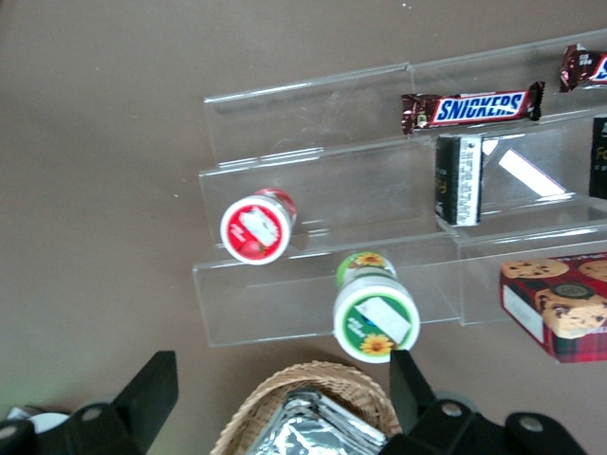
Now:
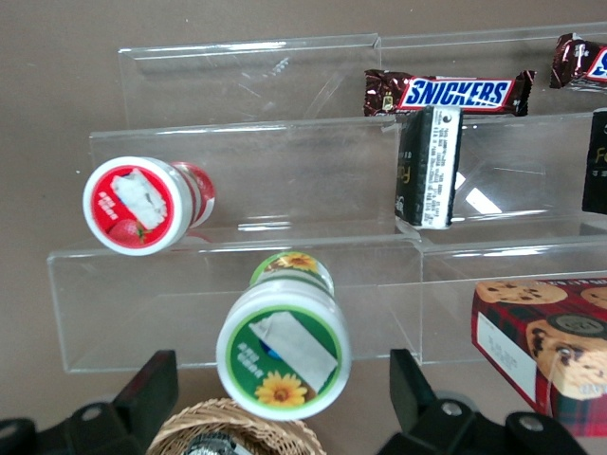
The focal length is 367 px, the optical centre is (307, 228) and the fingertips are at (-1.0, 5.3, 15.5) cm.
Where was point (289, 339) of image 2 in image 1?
[380, 313]
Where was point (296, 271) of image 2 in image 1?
[373, 268]
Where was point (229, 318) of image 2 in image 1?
[340, 303]
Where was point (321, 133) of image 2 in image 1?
[372, 155]
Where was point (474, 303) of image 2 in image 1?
[500, 279]
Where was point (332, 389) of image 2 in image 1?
[408, 342]
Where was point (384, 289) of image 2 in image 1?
[431, 271]
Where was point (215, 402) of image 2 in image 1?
[299, 366]
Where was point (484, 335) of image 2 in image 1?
[508, 301]
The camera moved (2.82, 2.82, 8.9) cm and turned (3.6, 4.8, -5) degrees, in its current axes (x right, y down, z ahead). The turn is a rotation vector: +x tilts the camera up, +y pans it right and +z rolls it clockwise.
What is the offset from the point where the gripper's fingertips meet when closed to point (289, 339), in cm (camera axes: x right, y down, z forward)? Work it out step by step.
In image 1: (380, 313)
Lens distortion: small
Corrected for the turn = (380, 313) rotated by (-3.6, -4.8, 5) degrees = (341, 341)
Disparity in x = 341 - 289 = 52 px
Pixels from centre = 341 - 307 = 34 px
Depth = (focal length × move right - pixels from centre × move ahead) / disparity = (367 × 2.82 - 34 × 8.9) / 52 = (1034.94 - 302.6) / 52 = 732.34 / 52 = 14.1 cm
Right of the camera = (x - centre x) × depth / focal length = (289 - 307) × 14.1 / 367 = -0.7 cm
Down from the camera = (y - centre y) × depth / focal length = (339 - 228) × 14.1 / 367 = 4.3 cm
From the fingertips = (right, down, depth) - fingertips = (-0.7, 4.3, 14.1) - (-1.0, 5.3, 15.5) = (0.3, -1.0, -1.4) cm
Between the fingers? maybe
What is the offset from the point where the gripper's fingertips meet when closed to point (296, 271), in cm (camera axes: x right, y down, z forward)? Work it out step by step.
In image 1: (373, 268)
Lens distortion: small
Corrected for the turn = (373, 268) rotated by (-3.6, -4.8, 5) degrees = (337, 295)
Disparity in x = 337 - 296 = 41 px
Pixels from centre = 337 - 307 = 30 px
Depth = (focal length × move right - pixels from centre × move ahead) / disparity = (367 × 2.82 - 30 × 8.9) / 41 = (1034.94 - 267) / 41 = 767.94 / 41 = 18.7 cm
Right of the camera = (x - centre x) × depth / focal length = (296 - 307) × 18.7 / 367 = -0.6 cm
Down from the camera = (y - centre y) × depth / focal length = (271 - 228) × 18.7 / 367 = 2.2 cm
From the fingertips = (right, down, depth) - fingertips = (-0.6, 2.2, 18.7) - (-1.0, 5.3, 15.5) = (0.4, -3.1, 3.2) cm
Between the fingers? no
